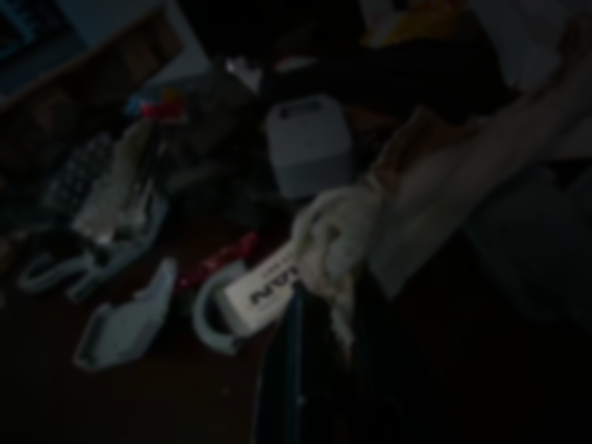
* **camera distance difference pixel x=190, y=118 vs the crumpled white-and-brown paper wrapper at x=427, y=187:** 164 mm
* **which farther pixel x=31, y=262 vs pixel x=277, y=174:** Pixel x=31, y=262
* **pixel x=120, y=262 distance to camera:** 325 mm
